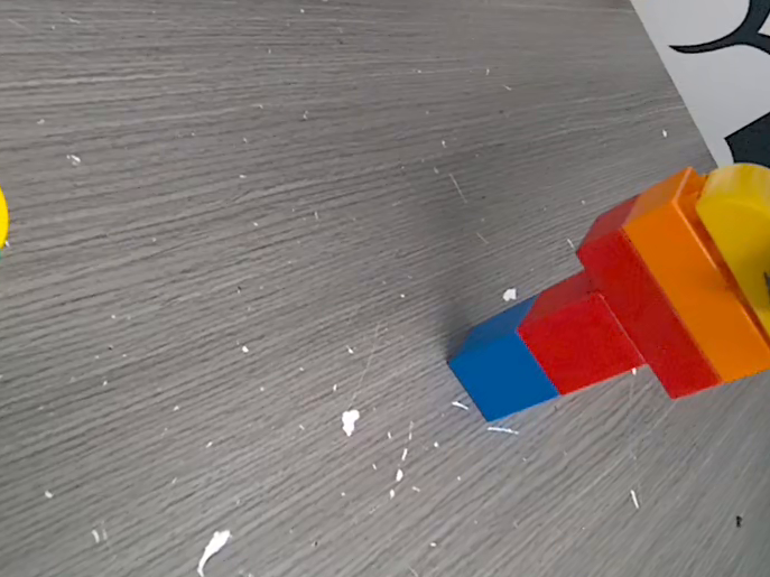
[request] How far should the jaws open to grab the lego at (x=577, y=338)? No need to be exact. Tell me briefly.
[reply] 0.04 meters or so.
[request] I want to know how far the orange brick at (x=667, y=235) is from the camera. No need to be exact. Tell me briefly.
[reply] Maybe 0.25 meters.
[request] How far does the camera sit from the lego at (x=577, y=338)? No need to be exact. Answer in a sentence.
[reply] The camera is 0.28 meters from the lego at (x=577, y=338).
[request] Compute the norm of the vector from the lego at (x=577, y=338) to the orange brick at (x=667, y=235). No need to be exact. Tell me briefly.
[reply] About 0.05 meters, straight-line.
